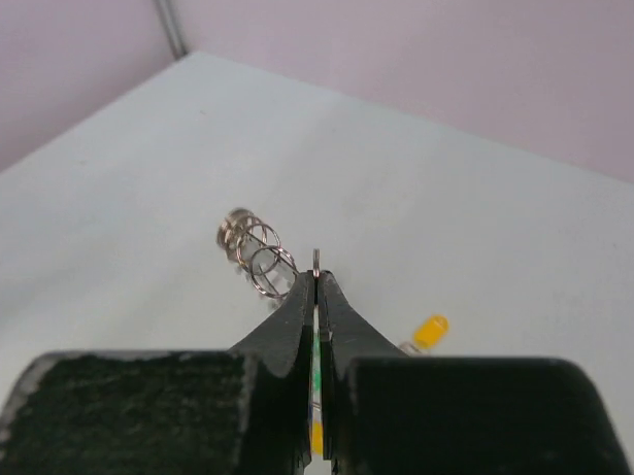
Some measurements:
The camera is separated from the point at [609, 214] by 51.1cm.
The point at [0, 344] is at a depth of 46.6cm.
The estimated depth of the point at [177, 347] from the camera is 44.7cm.
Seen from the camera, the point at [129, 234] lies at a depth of 55.8cm.
